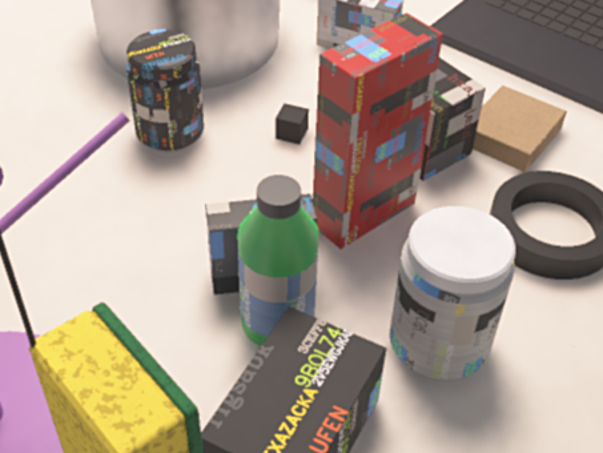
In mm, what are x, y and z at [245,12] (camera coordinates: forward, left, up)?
(850, 54, 206)

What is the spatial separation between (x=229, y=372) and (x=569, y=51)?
52.8cm

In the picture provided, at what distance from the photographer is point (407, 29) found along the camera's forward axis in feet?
2.155

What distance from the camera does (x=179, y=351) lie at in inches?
25.93

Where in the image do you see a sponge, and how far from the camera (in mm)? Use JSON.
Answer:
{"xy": [125, 436], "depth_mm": 314}

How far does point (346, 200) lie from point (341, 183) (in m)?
0.017

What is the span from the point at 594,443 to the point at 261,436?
0.243 m

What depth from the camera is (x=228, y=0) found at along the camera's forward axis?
2.717 ft

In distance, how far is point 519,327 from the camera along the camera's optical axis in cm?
68.4

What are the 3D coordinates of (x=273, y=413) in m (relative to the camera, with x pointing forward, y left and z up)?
(0.548, 0.018, -0.118)

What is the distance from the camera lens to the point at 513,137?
811mm

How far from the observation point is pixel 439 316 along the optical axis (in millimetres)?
592

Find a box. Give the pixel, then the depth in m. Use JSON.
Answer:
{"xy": [372, 125], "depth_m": 0.661}

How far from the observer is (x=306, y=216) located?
0.604 m

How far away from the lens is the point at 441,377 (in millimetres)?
638
